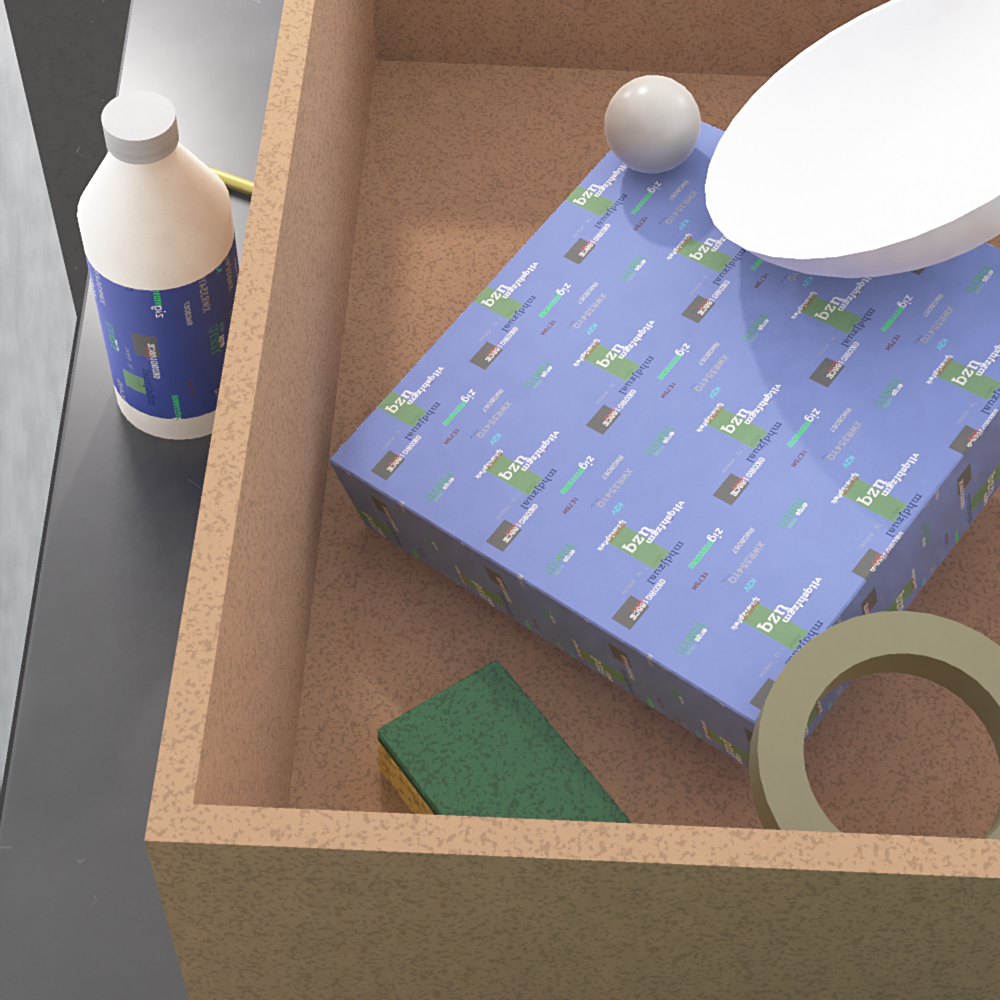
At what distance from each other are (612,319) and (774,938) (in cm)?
33.2

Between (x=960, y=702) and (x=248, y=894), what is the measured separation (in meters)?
0.375

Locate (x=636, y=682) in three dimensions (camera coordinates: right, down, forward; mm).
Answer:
(55, 73, 754)

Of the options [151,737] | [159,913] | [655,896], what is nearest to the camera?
[655,896]

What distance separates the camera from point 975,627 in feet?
2.706

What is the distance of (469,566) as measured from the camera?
787 millimetres

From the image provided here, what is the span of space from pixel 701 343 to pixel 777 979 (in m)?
0.303

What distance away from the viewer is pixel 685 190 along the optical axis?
839 millimetres

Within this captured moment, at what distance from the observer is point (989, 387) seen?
0.745 meters

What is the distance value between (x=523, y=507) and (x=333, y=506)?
4.85 inches

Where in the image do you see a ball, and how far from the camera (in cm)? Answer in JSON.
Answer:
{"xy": [652, 124], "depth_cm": 81.4}

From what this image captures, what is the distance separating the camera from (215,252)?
0.803m

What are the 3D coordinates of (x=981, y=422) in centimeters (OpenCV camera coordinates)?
(18.9, -3.0, 73.7)

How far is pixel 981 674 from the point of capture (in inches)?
26.55

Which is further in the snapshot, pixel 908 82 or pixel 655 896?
pixel 908 82

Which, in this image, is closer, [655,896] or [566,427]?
[655,896]

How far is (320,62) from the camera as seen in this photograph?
76.5cm

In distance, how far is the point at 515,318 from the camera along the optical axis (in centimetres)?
82.3
